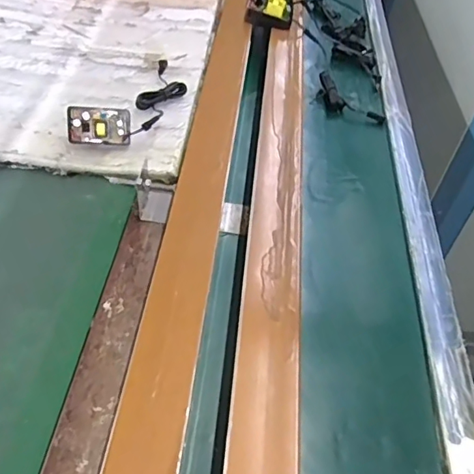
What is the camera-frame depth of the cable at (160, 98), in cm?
66.8
